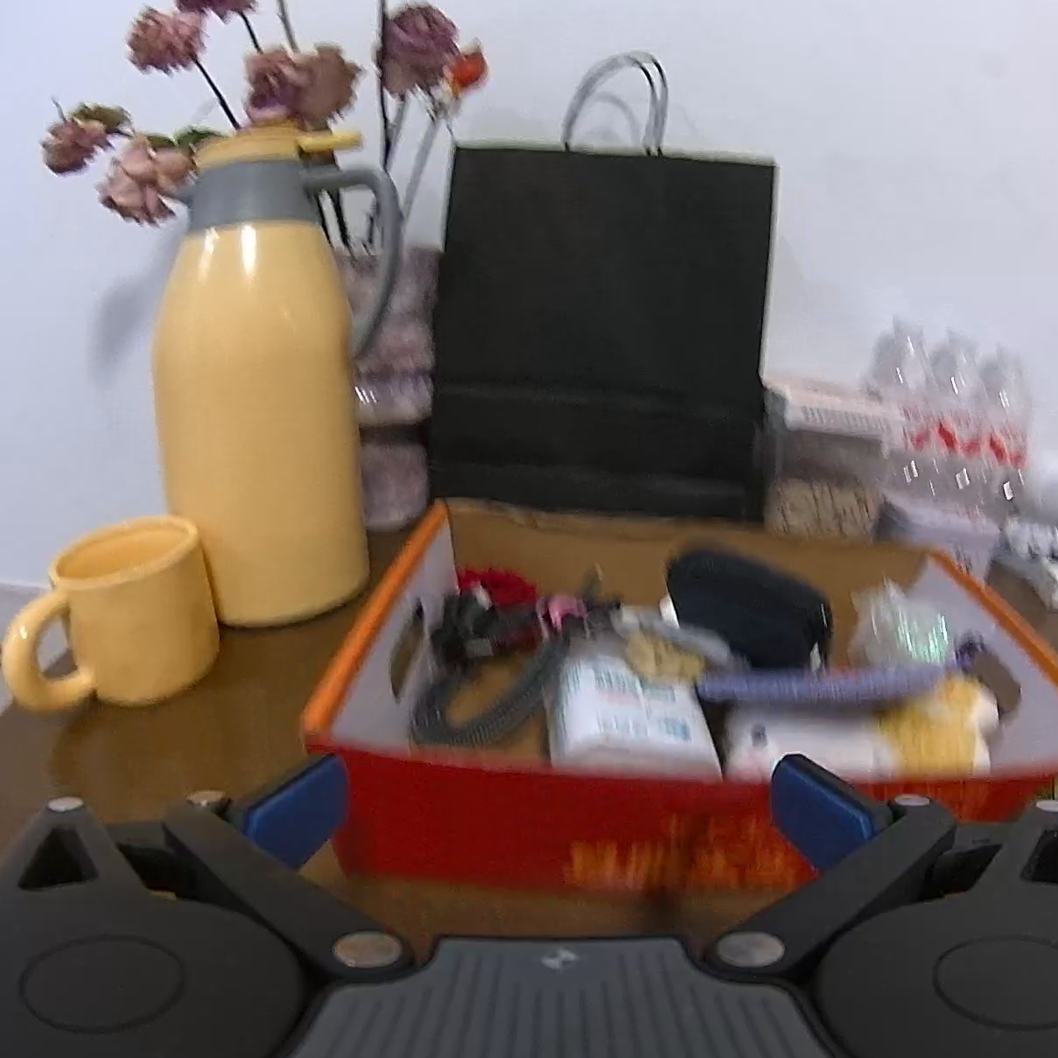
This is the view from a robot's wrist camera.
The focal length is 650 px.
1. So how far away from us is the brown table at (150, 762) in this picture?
10.7in
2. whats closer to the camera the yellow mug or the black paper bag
The yellow mug
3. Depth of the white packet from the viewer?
10.4in
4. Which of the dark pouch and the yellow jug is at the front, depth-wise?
The dark pouch
